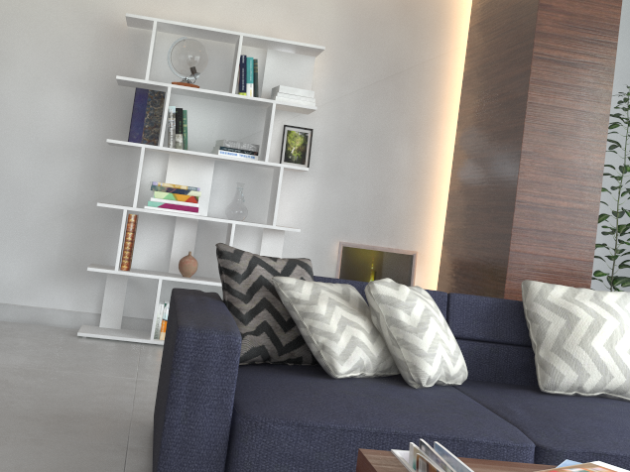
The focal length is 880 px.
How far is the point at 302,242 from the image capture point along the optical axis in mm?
5378

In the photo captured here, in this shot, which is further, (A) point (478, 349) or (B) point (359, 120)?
(B) point (359, 120)

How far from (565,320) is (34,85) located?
336cm

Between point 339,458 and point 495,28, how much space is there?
10.8 feet

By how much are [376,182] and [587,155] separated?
1.43m

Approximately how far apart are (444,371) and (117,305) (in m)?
2.68

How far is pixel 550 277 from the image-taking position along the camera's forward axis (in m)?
4.43

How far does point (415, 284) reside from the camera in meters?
5.52

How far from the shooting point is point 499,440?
2408mm

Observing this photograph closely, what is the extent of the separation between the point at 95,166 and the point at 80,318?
892 mm

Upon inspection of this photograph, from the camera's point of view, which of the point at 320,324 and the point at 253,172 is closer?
the point at 320,324

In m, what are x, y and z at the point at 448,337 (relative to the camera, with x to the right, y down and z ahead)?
(0.46, 0.35, 3.08)

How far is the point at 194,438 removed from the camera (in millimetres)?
2302

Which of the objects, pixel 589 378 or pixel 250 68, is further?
pixel 250 68

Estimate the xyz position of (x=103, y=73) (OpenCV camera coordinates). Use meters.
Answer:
(-1.25, -0.96, 5.13)

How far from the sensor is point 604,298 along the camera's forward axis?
3.31 m

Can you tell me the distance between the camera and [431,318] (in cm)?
301

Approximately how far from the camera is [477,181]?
493 centimetres

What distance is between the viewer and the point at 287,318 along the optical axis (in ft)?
9.87

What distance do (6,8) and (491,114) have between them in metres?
2.86

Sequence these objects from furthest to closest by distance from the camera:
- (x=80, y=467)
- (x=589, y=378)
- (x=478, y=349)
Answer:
(x=478, y=349), (x=589, y=378), (x=80, y=467)

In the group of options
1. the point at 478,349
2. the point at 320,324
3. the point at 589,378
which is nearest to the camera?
the point at 320,324

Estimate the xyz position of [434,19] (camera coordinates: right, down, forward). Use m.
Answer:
(0.76, -1.37, 5.46)
